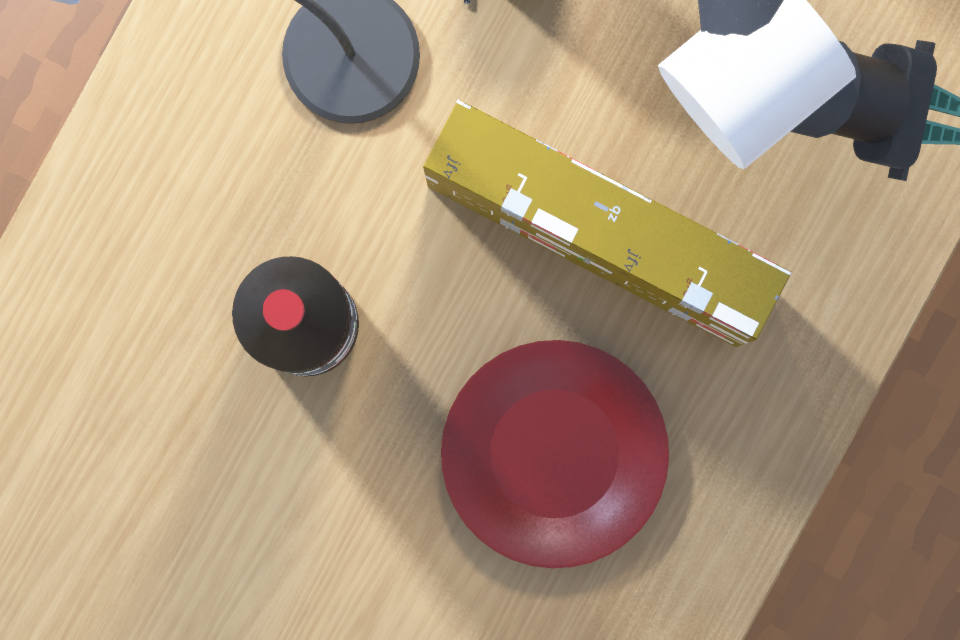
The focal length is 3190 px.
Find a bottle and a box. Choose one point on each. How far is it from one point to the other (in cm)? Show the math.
Bottle: pixel (295, 317), depth ≈ 236.3 cm
Box: pixel (603, 226), depth ≈ 246.5 cm
Offset across the image ≈ 24.2 cm
Depth offset = 246.5 − 236.3 = 10.2 cm
Total distance = √(offset across the image² + depth offset²) = √(24.2² + 10.2²) = 26.3 cm
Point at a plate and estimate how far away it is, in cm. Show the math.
Position in the image: (555, 454)
Opposite edges: (441, 454), (668, 454)
Size in the image = 668 − 441 = 227 px
True size ≈ 18.8 cm
Depth = focal length × true size / size in the image = 3190 × 18.8 / 227 = 264.2 cm
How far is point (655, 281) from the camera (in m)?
2.464
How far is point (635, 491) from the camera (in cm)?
265.5
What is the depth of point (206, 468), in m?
2.670
